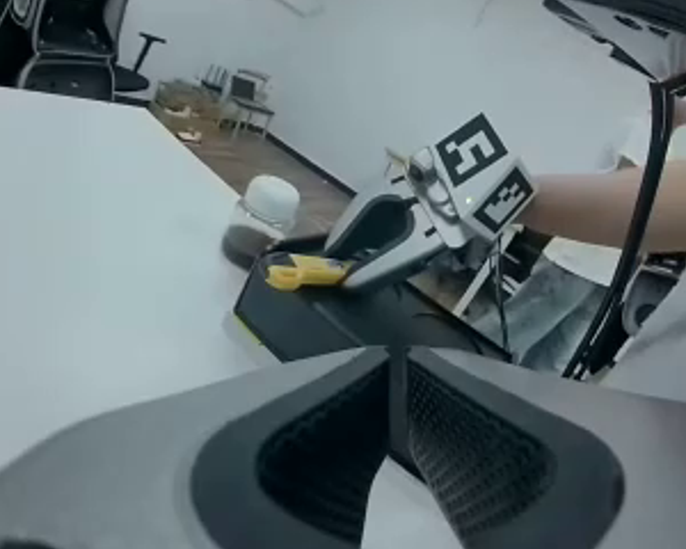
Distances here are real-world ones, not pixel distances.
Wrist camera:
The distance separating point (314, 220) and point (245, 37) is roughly 186.9 cm.
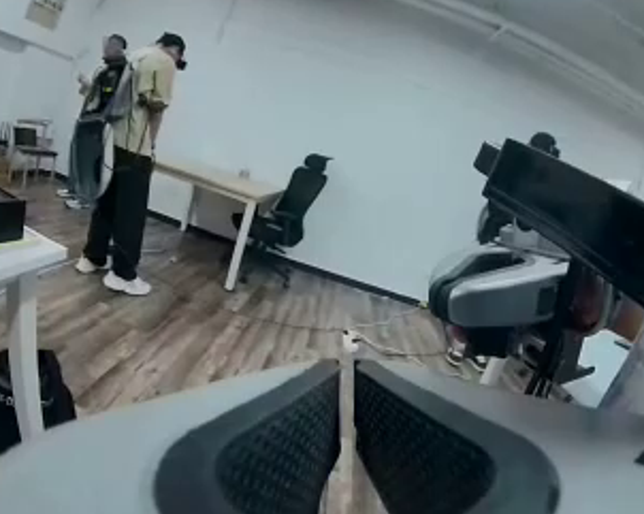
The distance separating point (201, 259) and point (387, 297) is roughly 164.0 cm.
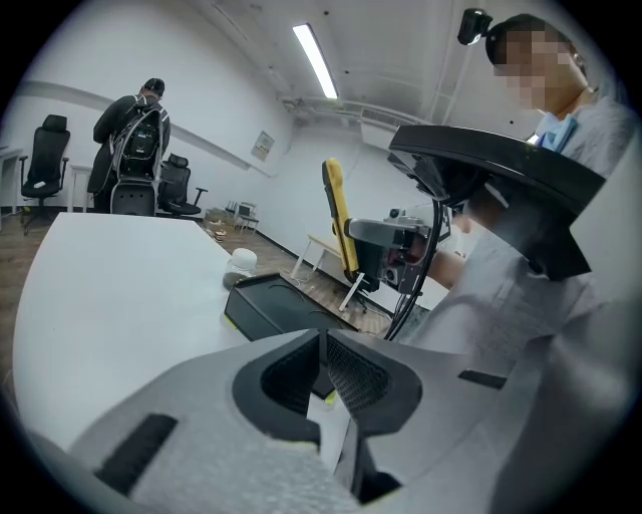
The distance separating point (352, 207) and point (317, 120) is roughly 218.8 cm.
